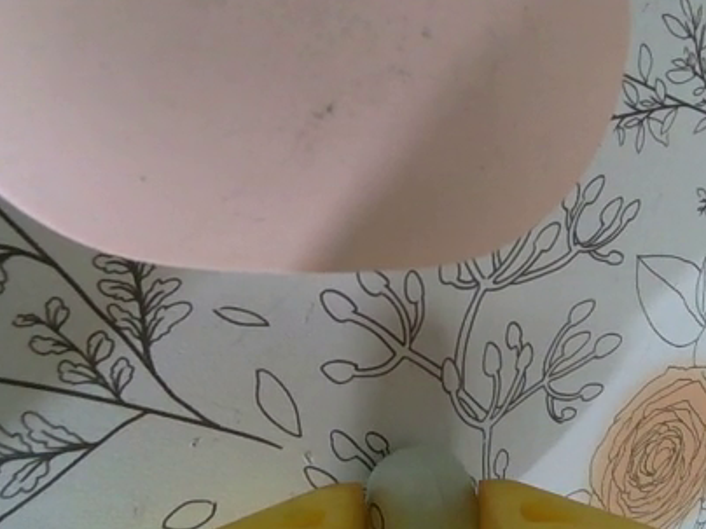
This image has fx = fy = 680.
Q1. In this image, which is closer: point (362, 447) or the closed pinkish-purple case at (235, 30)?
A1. The closed pinkish-purple case at (235, 30).

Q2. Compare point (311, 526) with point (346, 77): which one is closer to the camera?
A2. Point (346, 77).

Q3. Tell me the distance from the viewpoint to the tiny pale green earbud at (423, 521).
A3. 8.6 centimeters.

